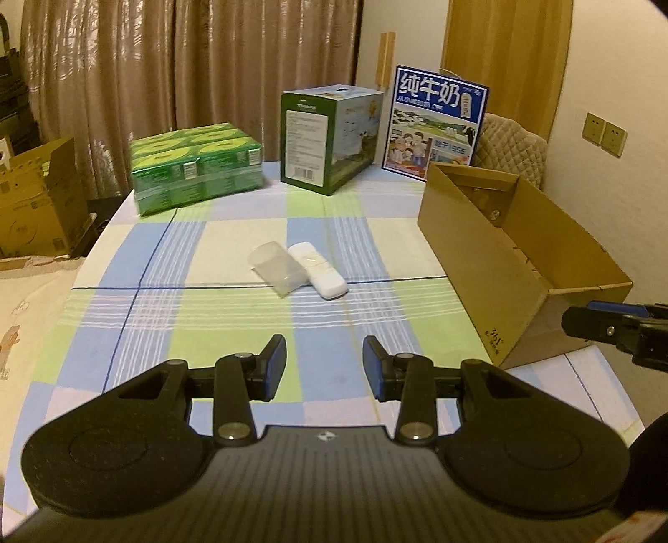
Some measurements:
breadth of the white oblong case at (318, 276) (inches) = 1.5
closer to camera (the green-white box at (330, 138) vs the white oblong case at (318, 276)) = white oblong case
straight-line distance the blue milk box at (436, 121) to the green-white box at (330, 138) (inches) = 11.2
